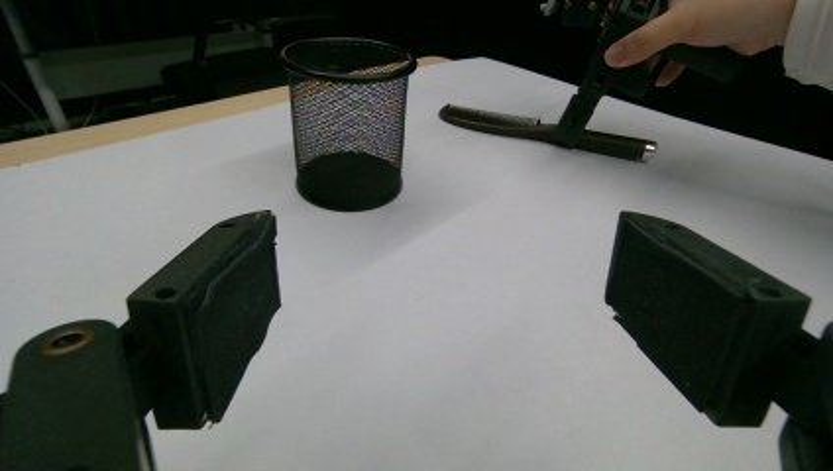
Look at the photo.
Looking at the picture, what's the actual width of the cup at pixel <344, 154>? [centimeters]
7 centimeters

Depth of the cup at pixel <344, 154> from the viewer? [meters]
0.28 meters

